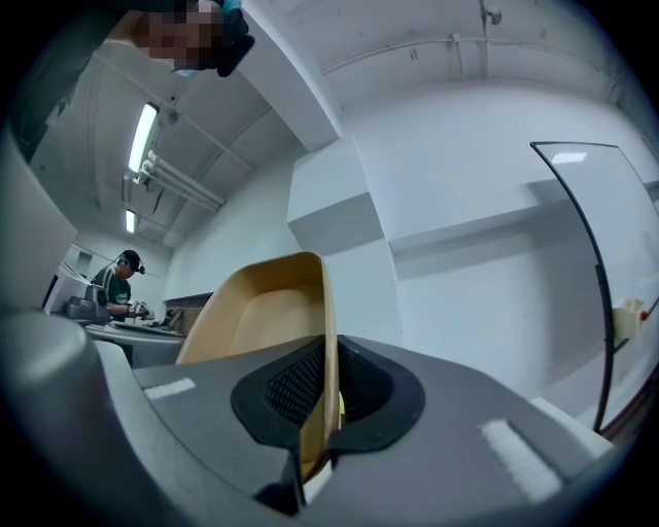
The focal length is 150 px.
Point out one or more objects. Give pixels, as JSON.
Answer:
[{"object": "person", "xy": [118, 283]}]

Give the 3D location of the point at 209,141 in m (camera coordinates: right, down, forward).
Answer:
(-1.567, -1.522, 1.391)

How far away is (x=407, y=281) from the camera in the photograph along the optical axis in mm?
695

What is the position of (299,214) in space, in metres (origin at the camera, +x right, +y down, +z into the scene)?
(-0.151, -0.211, 0.701)

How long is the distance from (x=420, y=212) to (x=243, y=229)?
1.505 m

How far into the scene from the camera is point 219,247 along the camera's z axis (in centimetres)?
160.4

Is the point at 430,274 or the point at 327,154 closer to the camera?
the point at 430,274

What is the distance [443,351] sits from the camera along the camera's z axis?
522 mm

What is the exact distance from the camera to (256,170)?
1.827 metres

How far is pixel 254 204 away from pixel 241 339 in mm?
1650

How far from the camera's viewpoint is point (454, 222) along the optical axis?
526 mm

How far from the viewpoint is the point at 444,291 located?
1.964 feet

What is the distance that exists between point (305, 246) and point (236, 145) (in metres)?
1.933

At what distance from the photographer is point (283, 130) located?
1472 millimetres

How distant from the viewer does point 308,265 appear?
157 millimetres

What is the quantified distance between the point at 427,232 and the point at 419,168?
37.9 centimetres

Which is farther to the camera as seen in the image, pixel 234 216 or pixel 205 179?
pixel 205 179

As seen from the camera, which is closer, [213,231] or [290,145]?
[290,145]
